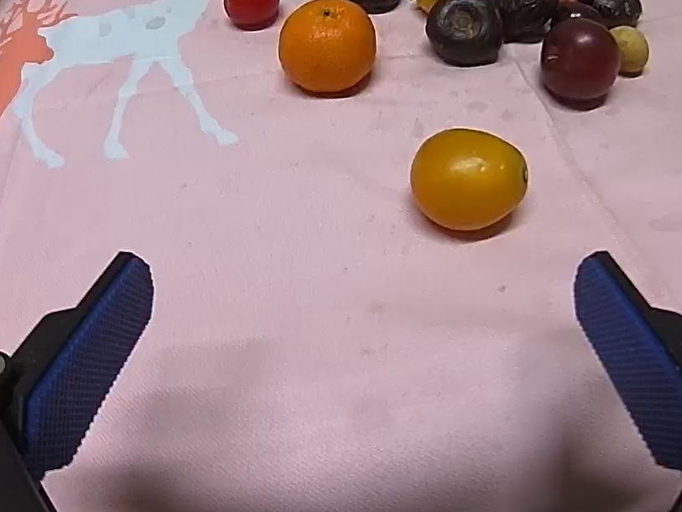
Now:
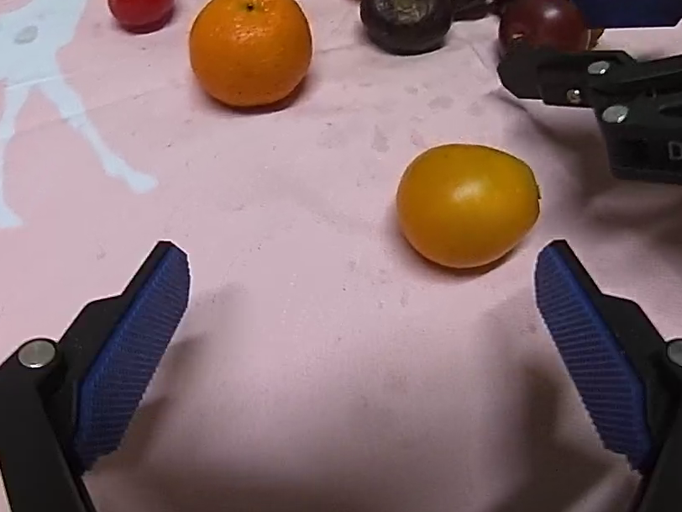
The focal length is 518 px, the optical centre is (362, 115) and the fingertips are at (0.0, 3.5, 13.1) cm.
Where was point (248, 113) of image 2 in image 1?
[318, 97]
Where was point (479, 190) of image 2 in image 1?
[472, 165]
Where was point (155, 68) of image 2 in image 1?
[255, 58]
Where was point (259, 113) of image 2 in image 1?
[327, 98]
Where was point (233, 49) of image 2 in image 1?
[308, 44]
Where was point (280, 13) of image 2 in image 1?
[349, 21]
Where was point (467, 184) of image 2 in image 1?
[464, 159]
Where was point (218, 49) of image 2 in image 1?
[297, 44]
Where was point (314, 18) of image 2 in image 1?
[387, 30]
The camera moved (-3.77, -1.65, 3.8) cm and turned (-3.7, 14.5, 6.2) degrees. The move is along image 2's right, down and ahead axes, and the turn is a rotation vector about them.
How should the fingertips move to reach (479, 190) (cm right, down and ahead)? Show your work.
Match in image 1: (472, 165)
Lens distortion: small
Without the rotation = (472, 165) rotated by (3.7, -14.5, -6.2) degrees = (342, 126)
Parallax in x = 342 - 479 = -137 px
Pixels from centre = 342 - 362 = -20 px
Depth = (focal length * move right - pixels from centre * move ahead) / parallax = (518 * (-3.77) - (-20) * 3.8) / (-137) = (-1952.86 - (-76)) / (-137) = -1876.86 / (-137) = 13.7 cm
Right of the camera = (x - centre x) * depth / focal length = (479 - 362) * 13.7 / 518 = 3.1 cm
Down from the camera = (y - centre y) * depth / focal length = (190 - 115) * 13.7 / 518 = 2.0 cm
From the fingertips = (right, down, depth) - fingertips = (3.1, 2.0, 13.7) - (0.0, 3.5, 13.1) = (3.1, -1.5, 0.6) cm
Is that point where the fingertips would close? maybe
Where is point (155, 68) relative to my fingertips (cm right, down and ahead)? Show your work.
Match in image 1: (255, 58)
Lens distortion: too large to triangulate
Depth: about 19.7 cm
Right of the camera: about -8.3 cm
Down from the camera: about -1.9 cm
From the fingertips = (right, down, depth) - fingertips = (-8.3, -1.9, 19.7) - (0.0, 3.5, 13.1) = (-8.3, -5.4, 6.6) cm
Is that point where the fingertips would close? no
